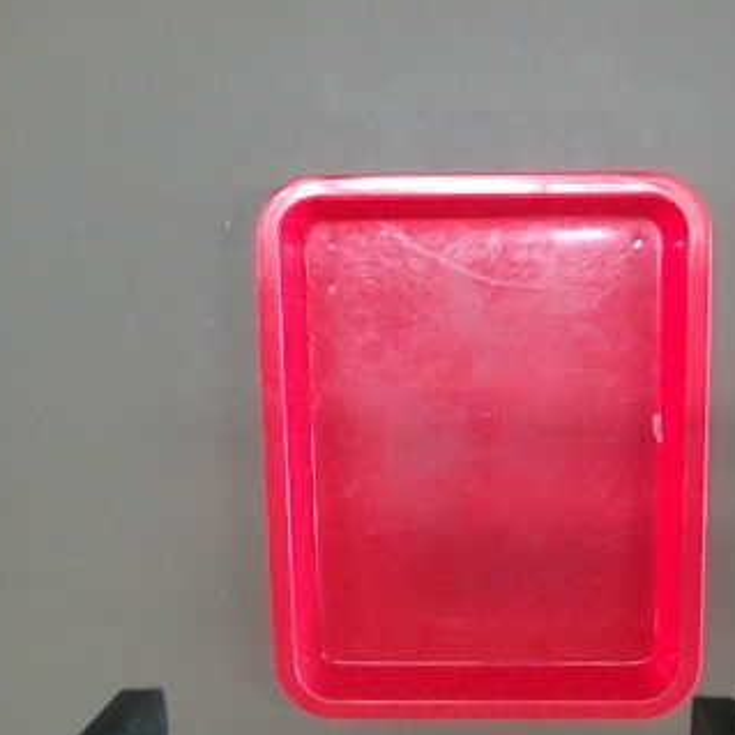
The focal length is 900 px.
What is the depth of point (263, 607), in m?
0.578
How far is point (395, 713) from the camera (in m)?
0.553
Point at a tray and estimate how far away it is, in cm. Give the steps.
Pixel: (480, 445)
Edge pixels: (483, 176), (483, 717)
Size in the image = 717 - 176 = 541 px
True size: about 33.0 cm
Distance from the camera = focal length * true size / size in the image = 900 * 33.0 / 541 = 54.9 cm
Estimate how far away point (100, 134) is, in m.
0.543
